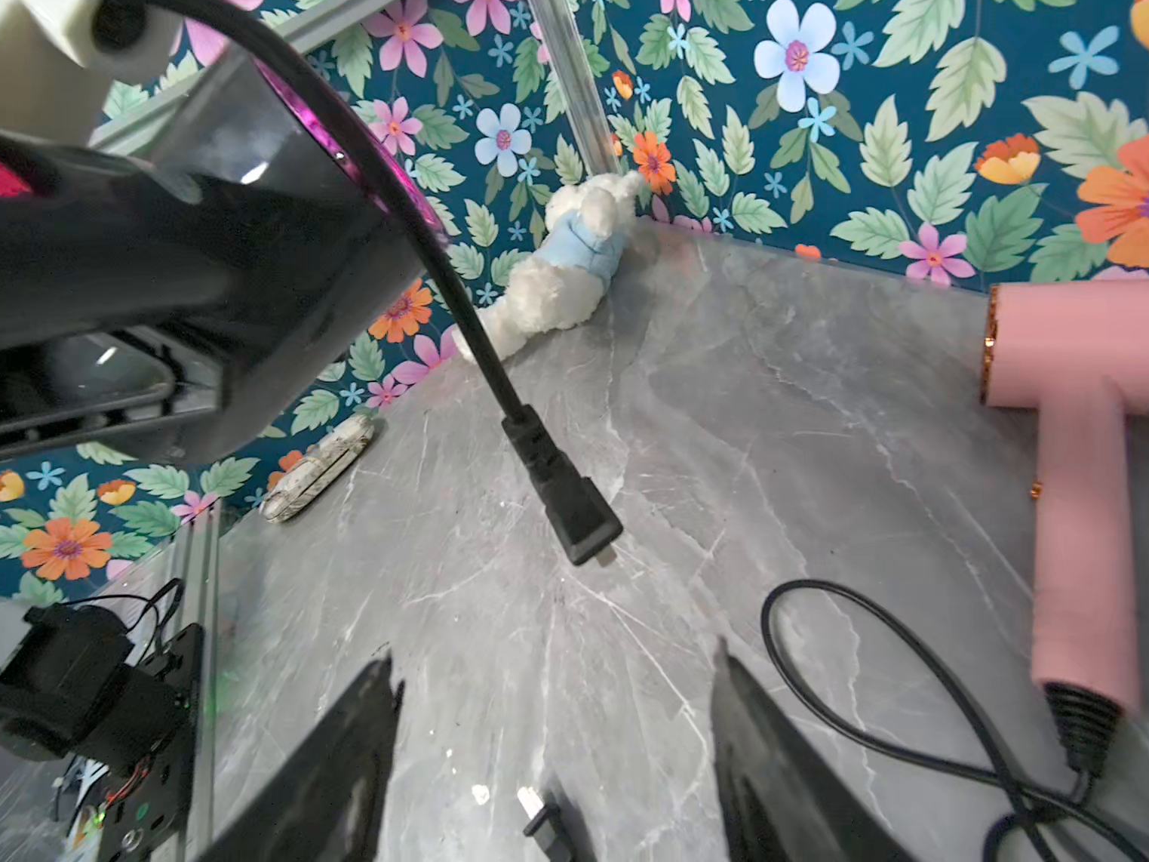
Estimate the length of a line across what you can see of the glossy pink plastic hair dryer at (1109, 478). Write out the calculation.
Real span ≈ 22.8 cm
Endpoints: (1109, 281), (1109, 742)
Span in pixels = 742 - 281 = 461 px
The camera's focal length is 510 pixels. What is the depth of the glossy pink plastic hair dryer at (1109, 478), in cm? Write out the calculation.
Distance from the camera = focal length × real span / span in pixels = 510 × 22.8 / 461 = 25.2 cm
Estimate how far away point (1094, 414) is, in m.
0.276
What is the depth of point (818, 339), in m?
0.460
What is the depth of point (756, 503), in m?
0.378
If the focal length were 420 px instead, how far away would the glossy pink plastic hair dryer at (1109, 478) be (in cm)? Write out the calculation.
Distance from the camera = focal length × real span / span in pixels = 420 × 22.8 / 461 = 20.8 cm
